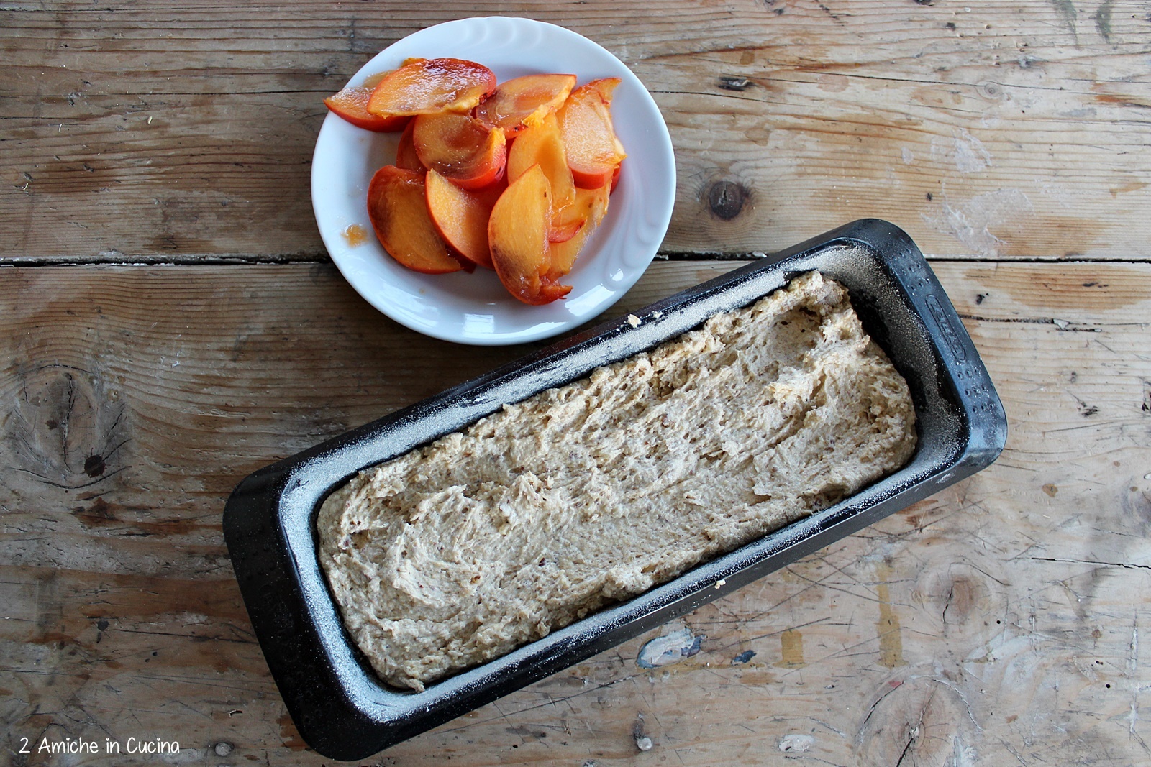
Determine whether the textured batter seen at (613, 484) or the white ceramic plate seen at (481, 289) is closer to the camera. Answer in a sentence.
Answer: The textured batter seen at (613, 484) and the white ceramic plate seen at (481, 289) differ in depth, and the closer of them is the textured batter.
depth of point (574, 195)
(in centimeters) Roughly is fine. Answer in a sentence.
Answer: Along the camera's viewing axis, point (574, 195) is 37 centimeters out.
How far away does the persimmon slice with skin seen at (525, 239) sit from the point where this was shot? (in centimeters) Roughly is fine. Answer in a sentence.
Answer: Along the camera's viewing axis, the persimmon slice with skin seen at (525, 239) is 36 centimeters out.
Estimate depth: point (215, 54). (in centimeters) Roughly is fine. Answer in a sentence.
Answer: The range from the camera to point (215, 54) is 42 centimeters.
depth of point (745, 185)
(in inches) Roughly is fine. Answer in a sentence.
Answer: Point (745, 185) sits 17 inches from the camera.
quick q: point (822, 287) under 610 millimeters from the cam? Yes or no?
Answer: Yes.
